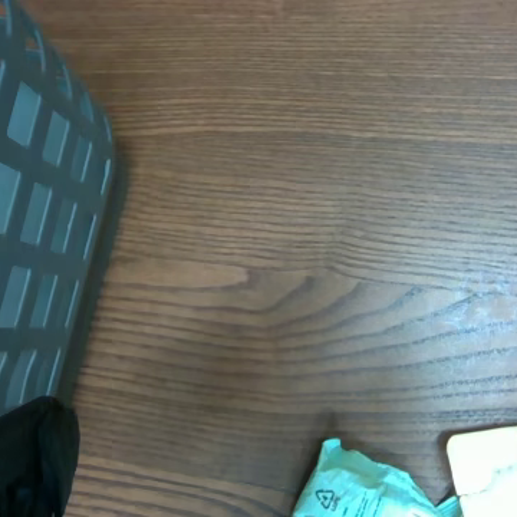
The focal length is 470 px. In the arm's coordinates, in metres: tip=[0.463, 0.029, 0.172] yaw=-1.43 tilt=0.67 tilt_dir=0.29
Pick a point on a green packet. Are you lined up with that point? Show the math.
Green packet: pixel (358, 487)
Where the gripper would land, going straight down: (331, 380)
Gap right in the picture ~ 0.014 m
Gap up in the picture ~ -0.051 m
Picture right, in the arm's axes = (cos(yaw), sin(yaw)) = (cos(-1.43), sin(-1.43)) = (0.140, -0.990)
Picture up, in the arm's axes = (-sin(yaw), cos(yaw)) = (0.990, 0.140)
Move = gap right * picture right + gap up * picture up = 0.014 * (0.140, -0.990) + (-0.051) * (0.990, 0.140) = (-0.049, -0.021) m
New position = tip + move = (0.463, 0.029) + (-0.049, -0.021) = (0.414, 0.008) m
Length of the move = sqrt((-0.049)**2 + (-0.021)**2) = 0.053 m
Lined up (within 0.02 m)? 0.053 >= 0.02, so no
